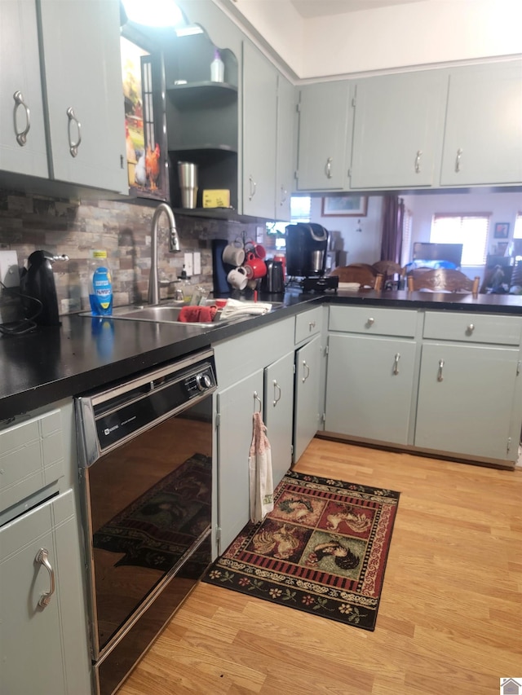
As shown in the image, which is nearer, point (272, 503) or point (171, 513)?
point (171, 513)

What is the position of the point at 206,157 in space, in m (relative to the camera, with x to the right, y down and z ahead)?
(-0.27, -0.94, 2.28)

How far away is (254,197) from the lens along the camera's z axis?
7.90 ft

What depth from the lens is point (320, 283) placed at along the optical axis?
2.71m

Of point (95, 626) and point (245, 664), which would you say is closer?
point (95, 626)

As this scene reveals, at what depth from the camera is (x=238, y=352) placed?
164cm

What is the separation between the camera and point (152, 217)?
2.03 m

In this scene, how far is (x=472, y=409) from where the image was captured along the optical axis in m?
2.50

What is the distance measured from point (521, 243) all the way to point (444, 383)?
683 centimetres

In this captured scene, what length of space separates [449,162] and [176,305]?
1812mm

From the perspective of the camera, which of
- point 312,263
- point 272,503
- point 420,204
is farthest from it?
point 420,204

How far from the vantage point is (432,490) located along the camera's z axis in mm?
2289

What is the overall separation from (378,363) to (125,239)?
4.96 ft

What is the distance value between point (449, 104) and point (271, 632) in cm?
276

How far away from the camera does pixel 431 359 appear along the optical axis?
2.52 m

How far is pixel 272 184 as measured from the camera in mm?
2650

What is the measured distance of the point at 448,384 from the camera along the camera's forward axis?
99.0 inches

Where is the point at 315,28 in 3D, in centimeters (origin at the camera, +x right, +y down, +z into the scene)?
(34, -201, 291)

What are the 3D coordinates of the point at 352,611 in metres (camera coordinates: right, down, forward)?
(0.30, 0.86, 1.51)

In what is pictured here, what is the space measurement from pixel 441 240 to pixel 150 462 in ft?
29.9

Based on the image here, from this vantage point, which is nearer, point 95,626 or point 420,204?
point 95,626

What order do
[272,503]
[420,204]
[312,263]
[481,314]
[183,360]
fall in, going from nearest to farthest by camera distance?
1. [183,360]
2. [272,503]
3. [481,314]
4. [312,263]
5. [420,204]

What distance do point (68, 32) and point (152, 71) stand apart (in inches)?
34.8
